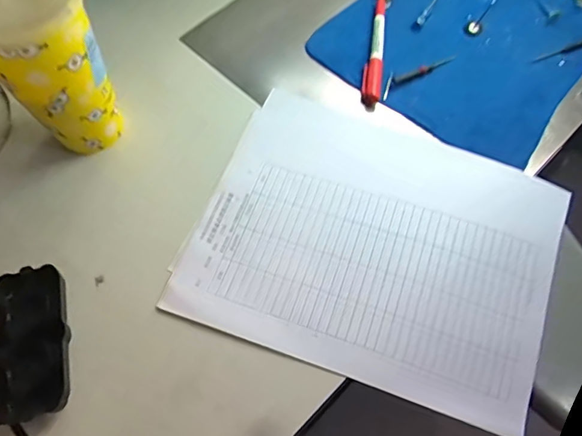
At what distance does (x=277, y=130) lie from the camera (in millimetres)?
468

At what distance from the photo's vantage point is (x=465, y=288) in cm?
39.0

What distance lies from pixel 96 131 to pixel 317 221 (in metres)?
0.212

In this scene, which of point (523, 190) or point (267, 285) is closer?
point (267, 285)

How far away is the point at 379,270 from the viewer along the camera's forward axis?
1.289 feet

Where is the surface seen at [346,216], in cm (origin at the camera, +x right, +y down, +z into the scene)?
(4.8, -0.1, 41.2)

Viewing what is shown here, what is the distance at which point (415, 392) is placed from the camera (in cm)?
35.8

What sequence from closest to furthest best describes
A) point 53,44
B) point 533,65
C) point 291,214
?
point 53,44
point 291,214
point 533,65

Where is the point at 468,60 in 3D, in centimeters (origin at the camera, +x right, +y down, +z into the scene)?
(18.5, -16.3, 49.5)

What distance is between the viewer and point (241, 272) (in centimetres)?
39.6

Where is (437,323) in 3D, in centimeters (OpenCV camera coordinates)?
(11.6, 8.4, 37.7)

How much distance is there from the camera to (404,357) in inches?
14.36

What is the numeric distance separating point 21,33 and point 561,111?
0.471 meters

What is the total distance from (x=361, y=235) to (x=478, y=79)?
0.221m

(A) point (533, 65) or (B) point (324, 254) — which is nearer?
(B) point (324, 254)

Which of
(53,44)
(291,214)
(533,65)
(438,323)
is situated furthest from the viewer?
(533,65)

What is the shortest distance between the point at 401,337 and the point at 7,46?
34.8 centimetres

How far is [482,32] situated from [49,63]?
41.9cm

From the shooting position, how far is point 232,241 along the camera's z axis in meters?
0.408

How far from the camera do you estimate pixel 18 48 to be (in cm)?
32.0

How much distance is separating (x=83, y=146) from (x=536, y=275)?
0.416m

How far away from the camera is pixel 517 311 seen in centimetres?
38.8

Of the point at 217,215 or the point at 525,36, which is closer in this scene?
the point at 217,215
